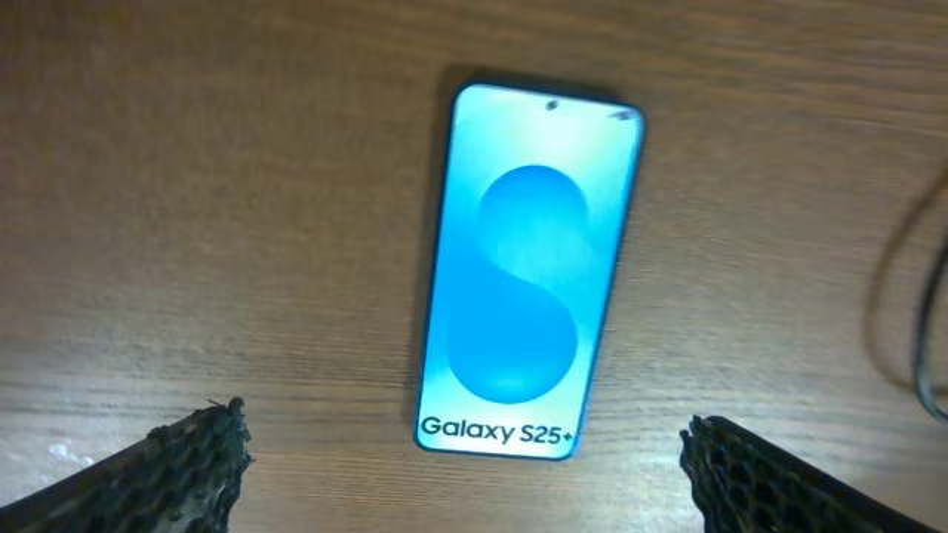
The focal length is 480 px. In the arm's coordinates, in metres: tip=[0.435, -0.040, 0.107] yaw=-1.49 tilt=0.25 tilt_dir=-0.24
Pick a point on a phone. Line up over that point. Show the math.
Phone: at (544, 147)
Spot straight below the gripper: (452, 294)
Gap right in the image: about 0.036 m
Gap up in the image: about 0.059 m
Image right, in the arm's axes = (cos(yaw), sin(yaw)) = (cos(-1.49), sin(-1.49)) = (0.081, -0.997)
Image up, in the arm's axes = (-sin(yaw), cos(yaw)) = (0.997, 0.081)
Move = gap right * image right + gap up * image up = 0.036 * (0.081, -0.997) + 0.059 * (0.997, 0.081) = (0.062, -0.031) m
Goal = tip + move = (0.435, -0.040) + (0.062, -0.031) = (0.497, -0.071) m
Length of the move = sqrt(0.062^2 + (-0.031)^2) = 0.069 m
Lined up already (within 0.02 m)? 0.069 >= 0.02, so no
